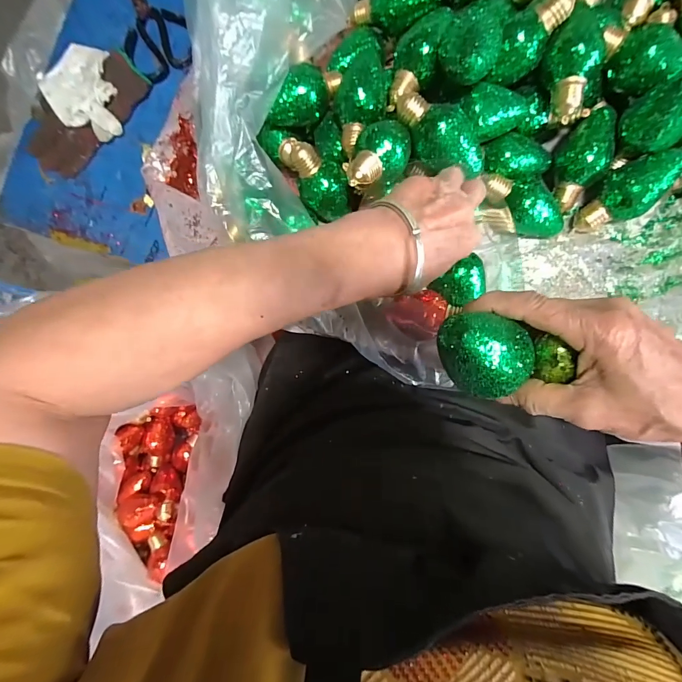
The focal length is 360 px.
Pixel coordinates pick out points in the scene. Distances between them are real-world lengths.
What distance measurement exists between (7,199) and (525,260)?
2.256 ft

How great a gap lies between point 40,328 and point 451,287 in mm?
315

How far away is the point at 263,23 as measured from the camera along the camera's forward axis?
1.052 ft

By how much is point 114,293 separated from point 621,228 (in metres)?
0.47

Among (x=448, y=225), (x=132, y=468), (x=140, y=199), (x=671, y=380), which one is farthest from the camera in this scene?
(x=132, y=468)

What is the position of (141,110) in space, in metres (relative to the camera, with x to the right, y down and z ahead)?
(-0.267, -0.308, 0.478)

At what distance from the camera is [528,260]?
393mm

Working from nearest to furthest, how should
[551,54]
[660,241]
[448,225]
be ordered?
[448,225] → [551,54] → [660,241]

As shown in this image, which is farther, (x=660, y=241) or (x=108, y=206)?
(x=108, y=206)

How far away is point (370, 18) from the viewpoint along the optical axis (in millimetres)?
397

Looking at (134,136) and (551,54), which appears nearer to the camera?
(551,54)

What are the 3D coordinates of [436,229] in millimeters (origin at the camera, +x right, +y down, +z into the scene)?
(60, -70, 226)

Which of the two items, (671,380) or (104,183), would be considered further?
(104,183)

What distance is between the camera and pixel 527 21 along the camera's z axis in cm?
31.9

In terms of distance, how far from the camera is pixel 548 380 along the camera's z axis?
0.22 metres

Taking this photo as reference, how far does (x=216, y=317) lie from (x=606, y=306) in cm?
20.6

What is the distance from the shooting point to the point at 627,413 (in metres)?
0.19

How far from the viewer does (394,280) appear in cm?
22.0

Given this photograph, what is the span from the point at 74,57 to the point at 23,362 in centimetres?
58.2

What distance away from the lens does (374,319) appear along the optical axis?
40.2 cm

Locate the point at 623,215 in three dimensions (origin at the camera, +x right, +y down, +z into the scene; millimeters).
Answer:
(280, -124, 354)

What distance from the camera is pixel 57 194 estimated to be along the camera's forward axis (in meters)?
0.49

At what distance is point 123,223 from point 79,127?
0.15m
